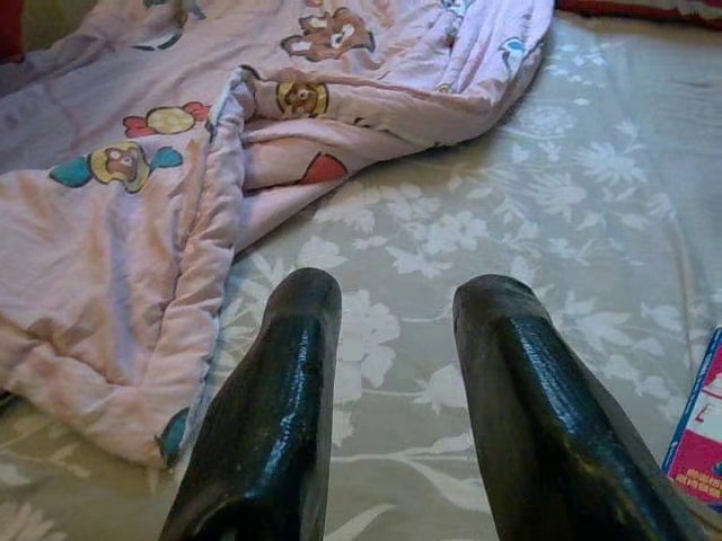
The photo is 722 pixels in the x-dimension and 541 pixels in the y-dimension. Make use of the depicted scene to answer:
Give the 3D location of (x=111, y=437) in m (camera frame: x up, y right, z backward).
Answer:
(-0.126, -0.194, -0.344)

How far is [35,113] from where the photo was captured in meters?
0.569

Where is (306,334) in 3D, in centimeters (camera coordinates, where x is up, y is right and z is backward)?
(-1.0, -1.0, -7.5)

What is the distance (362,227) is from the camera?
1.722 ft

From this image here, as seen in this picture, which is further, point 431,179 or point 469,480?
point 431,179

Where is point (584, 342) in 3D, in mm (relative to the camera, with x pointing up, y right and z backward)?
(-66, 209, -429)

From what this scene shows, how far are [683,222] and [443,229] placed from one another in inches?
11.33

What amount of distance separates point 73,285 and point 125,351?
0.078m

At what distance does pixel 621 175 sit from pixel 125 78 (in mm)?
703

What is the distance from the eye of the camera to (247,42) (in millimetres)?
766

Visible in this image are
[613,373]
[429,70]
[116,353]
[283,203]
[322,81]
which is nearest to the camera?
[116,353]

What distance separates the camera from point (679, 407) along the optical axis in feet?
1.251

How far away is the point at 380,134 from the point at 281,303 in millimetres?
505

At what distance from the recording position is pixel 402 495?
34.1 centimetres

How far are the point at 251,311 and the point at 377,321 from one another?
12.4 cm

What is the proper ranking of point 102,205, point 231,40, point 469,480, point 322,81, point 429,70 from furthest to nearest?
point 231,40
point 429,70
point 322,81
point 102,205
point 469,480

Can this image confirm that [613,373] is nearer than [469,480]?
No

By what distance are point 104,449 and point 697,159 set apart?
76.9 centimetres

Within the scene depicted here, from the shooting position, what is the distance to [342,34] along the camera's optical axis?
80.3 centimetres

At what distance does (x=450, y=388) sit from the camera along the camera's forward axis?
1.300 feet

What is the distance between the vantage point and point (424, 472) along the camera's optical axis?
35.1cm

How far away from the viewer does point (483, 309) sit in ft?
0.274

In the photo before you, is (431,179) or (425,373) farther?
(431,179)
